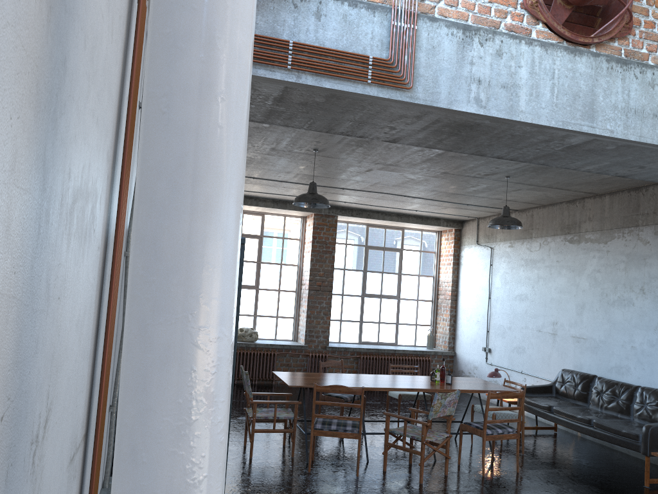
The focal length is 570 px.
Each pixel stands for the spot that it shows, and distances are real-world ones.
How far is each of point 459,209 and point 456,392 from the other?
5885 mm

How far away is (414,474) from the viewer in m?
6.57

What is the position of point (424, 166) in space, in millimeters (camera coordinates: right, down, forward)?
(1369, -1148, 8174)

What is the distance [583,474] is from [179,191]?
770 cm

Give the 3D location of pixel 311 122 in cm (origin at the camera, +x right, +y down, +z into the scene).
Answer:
(-14, -104, 477)

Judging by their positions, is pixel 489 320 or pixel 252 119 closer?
pixel 252 119

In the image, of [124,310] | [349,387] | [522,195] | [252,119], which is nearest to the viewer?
[124,310]

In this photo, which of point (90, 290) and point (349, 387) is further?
point (349, 387)

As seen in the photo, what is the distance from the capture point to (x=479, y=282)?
41.0ft

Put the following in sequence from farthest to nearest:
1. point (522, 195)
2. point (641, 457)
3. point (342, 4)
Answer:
point (522, 195) > point (641, 457) > point (342, 4)

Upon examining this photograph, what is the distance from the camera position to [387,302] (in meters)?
13.7

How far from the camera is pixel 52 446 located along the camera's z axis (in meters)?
1.14

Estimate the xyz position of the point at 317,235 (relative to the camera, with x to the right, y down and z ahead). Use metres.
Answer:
(-0.25, -0.25, 12.52)

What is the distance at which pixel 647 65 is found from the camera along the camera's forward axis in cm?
472

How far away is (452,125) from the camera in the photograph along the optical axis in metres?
4.59

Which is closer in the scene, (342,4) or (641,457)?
(342,4)

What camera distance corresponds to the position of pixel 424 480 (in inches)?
250

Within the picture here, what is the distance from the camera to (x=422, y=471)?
6254 millimetres

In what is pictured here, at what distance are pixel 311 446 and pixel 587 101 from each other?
4.49 meters

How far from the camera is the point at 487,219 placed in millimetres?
12407

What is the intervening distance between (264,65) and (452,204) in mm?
7927

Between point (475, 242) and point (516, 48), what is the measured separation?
8754 mm

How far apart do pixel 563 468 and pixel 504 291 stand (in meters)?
4.75
